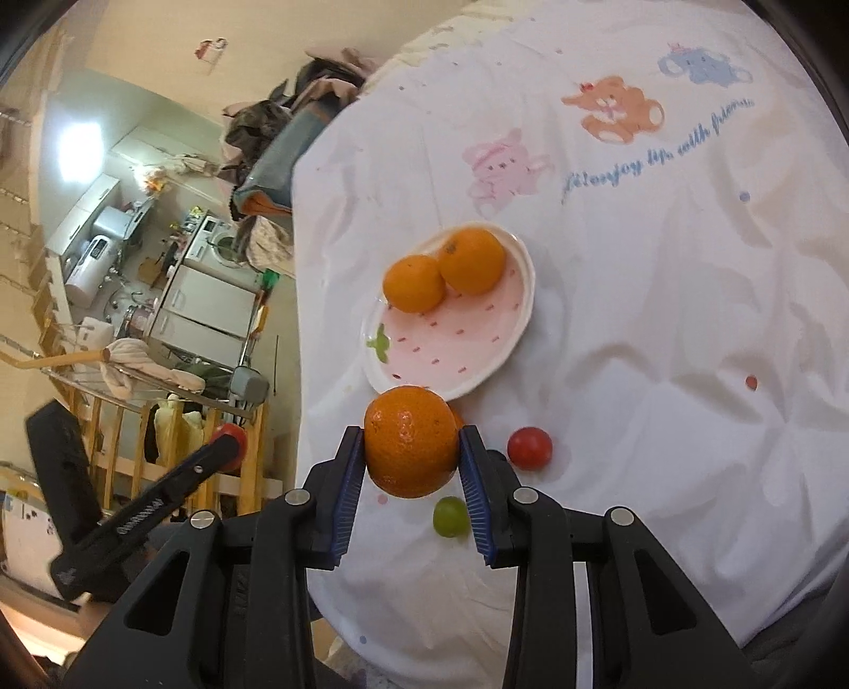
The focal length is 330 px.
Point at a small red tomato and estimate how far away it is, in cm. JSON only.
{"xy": [529, 448], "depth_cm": 19.9}
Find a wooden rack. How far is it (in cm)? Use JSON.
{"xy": [139, 450], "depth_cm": 127.6}
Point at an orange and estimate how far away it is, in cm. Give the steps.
Location: (410, 441)
Opposite edges: (364, 442), (458, 442)
Size in pixels = 458 - 364 = 94 px
Physical size ~ 3.3 cm
Distance = focal length * physical size / size in pixels = 330 * 3.3 / 94 = 11.6 cm
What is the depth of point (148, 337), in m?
1.776
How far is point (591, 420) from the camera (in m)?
0.189
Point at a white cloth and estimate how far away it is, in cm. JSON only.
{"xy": [664, 318], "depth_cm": 16.9}
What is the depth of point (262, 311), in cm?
238.9
